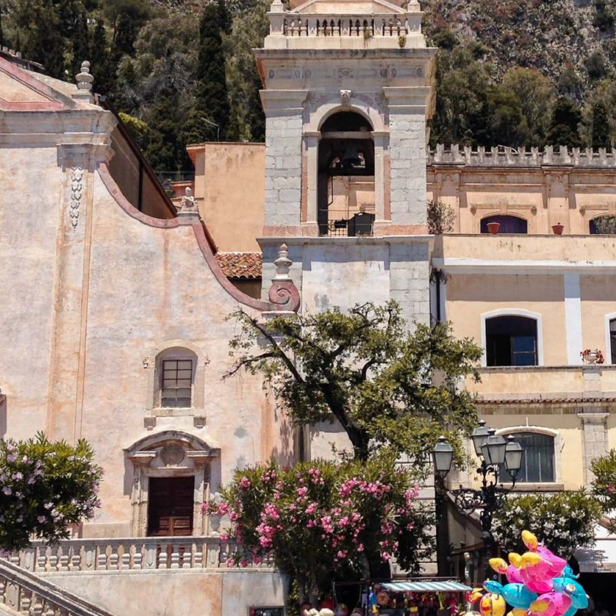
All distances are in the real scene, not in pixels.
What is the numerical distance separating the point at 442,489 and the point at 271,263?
9.90 m

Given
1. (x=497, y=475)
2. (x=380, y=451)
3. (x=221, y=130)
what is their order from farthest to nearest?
(x=221, y=130) > (x=380, y=451) > (x=497, y=475)

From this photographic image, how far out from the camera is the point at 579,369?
3483 centimetres

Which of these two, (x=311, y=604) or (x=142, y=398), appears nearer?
(x=311, y=604)

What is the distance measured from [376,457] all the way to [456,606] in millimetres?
6494

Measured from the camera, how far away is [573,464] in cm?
3422

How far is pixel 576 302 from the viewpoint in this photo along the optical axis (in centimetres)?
3790

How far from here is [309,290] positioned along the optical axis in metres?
31.5

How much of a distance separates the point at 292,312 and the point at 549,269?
1156cm

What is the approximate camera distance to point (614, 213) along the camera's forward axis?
51.3m

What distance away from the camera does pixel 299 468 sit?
938 inches

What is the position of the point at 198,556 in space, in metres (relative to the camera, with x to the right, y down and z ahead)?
(-2.26, 5.15, 27.08)

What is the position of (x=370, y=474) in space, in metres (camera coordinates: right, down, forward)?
(1.15, 3.05, 23.69)

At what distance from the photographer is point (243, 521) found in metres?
24.0

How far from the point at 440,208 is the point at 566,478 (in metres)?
18.0

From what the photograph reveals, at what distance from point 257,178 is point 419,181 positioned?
15024 mm

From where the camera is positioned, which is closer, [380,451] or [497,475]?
[497,475]

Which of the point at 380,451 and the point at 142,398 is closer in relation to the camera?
the point at 380,451

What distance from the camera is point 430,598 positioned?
18617mm

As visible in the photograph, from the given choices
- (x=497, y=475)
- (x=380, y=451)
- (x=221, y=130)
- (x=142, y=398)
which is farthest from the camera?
(x=221, y=130)

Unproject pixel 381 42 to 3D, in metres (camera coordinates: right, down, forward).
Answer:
(1.90, -6.88, 32.83)

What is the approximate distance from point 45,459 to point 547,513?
11.8 m

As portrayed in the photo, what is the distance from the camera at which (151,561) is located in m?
26.8
